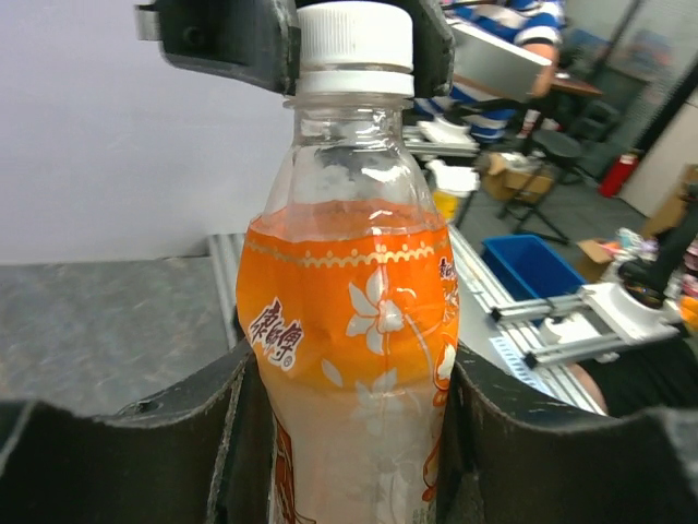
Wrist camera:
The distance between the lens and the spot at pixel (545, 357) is seventy-five centimetres.
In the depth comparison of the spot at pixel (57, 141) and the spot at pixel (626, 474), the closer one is the spot at pixel (626, 474).
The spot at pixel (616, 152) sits three hundred seventy-four centimetres from the camera.
